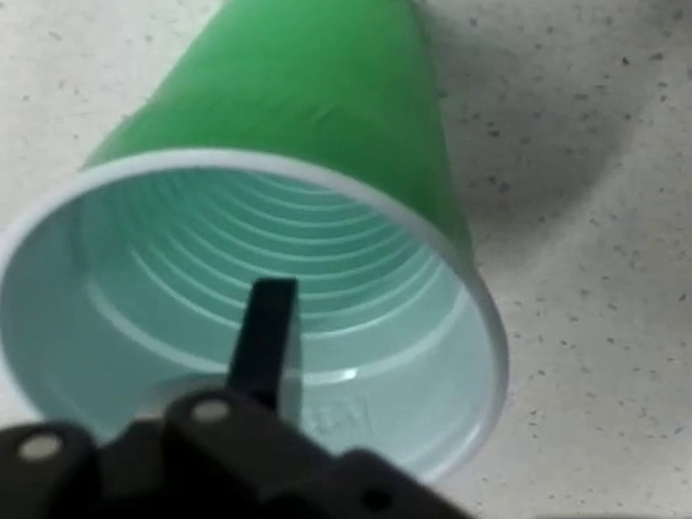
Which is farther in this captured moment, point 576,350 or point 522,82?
point 576,350

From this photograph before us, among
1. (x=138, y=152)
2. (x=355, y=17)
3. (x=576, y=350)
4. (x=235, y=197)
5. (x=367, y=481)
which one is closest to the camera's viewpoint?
(x=367, y=481)

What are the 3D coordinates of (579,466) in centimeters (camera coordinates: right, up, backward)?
(8.8, -7.8, -36.7)

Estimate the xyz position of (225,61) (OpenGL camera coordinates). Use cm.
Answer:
(-2.2, 3.7, -17.8)

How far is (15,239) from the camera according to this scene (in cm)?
15.7

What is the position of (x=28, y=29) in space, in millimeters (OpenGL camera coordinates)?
(-88, 64, -268)

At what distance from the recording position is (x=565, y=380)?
338mm

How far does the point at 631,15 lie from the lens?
0.246 metres

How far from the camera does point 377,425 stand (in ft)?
0.680

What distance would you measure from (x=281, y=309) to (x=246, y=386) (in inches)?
0.91

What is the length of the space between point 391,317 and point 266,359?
3.48 inches

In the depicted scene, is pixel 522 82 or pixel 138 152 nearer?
pixel 138 152

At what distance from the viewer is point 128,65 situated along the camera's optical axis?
272 millimetres

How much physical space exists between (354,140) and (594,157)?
141 mm

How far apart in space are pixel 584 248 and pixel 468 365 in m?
0.129

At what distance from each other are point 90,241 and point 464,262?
8.2 centimetres

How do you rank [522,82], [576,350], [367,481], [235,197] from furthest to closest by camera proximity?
1. [576,350]
2. [522,82]
3. [235,197]
4. [367,481]

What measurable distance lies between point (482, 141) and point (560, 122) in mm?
23

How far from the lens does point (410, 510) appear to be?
0.090 m

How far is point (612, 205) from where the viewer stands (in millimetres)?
286

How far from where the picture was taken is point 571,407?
34.6 cm

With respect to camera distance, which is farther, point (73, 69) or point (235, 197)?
point (73, 69)

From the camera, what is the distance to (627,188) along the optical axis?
0.282 meters
